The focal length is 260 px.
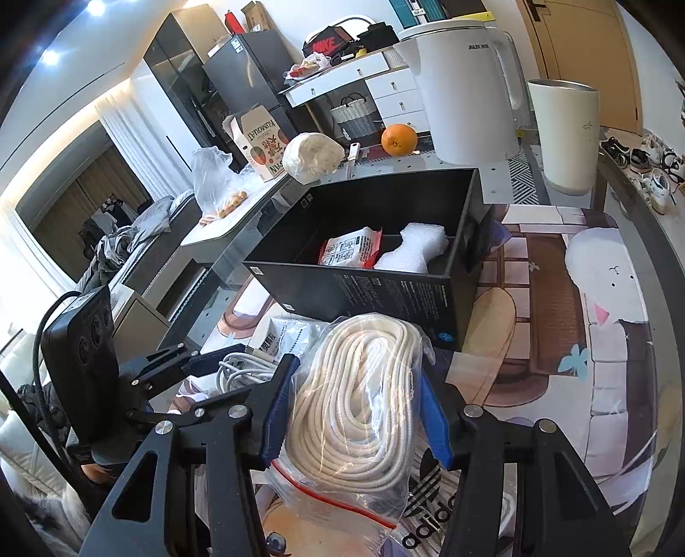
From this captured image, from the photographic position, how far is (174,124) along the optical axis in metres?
1.990

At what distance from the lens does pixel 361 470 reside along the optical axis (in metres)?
0.080

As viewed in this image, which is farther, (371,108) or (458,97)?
(371,108)

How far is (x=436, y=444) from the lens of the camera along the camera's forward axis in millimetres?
74

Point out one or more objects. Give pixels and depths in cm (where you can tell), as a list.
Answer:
- cup (565, 133)
- orange (398, 139): 38.4 cm
- red-edged packet (349, 253): 23.8 cm
- box (385, 296): 15.2 cm
- white kettle (467, 82)

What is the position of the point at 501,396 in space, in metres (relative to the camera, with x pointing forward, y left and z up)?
(0.135, -0.090, -0.061)

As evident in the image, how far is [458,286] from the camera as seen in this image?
0.133 m

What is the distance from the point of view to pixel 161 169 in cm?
240.0

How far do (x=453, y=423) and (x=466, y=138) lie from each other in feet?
1.217

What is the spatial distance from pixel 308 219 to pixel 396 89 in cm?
163.3

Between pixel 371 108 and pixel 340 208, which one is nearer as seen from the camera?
pixel 340 208

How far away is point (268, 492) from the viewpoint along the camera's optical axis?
0.478 feet

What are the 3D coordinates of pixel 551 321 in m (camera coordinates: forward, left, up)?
(0.147, -0.139, -0.017)

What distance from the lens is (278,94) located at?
4.984 ft

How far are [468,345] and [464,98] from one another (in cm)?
31.4

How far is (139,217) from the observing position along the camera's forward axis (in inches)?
68.41

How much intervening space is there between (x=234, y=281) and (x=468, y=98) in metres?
0.424

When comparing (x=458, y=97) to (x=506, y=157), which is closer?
(x=458, y=97)
